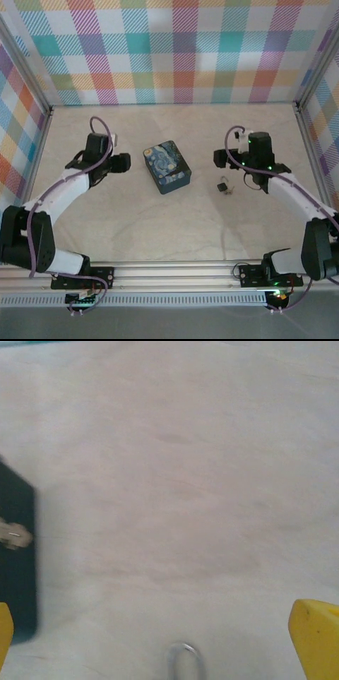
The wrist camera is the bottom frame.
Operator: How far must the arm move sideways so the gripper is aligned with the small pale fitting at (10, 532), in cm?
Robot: Left 12.1 cm
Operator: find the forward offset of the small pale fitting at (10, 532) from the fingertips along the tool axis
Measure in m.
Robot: Approximately 0.143 m
